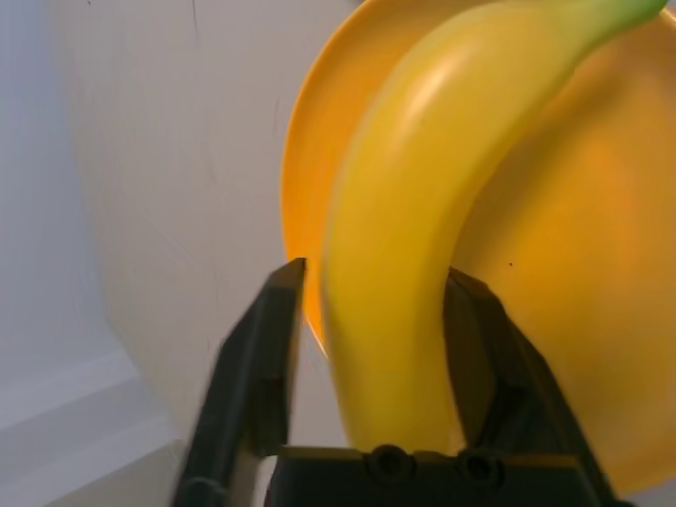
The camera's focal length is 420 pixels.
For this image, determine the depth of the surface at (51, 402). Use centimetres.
approximately 67.8 cm

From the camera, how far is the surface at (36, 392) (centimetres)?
approximately 67.7 cm

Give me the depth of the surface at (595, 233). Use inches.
approximately 4.8 in

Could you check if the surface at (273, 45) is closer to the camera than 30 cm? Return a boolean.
true

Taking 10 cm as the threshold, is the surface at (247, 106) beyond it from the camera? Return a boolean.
true

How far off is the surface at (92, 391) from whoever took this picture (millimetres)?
approximately 704 mm

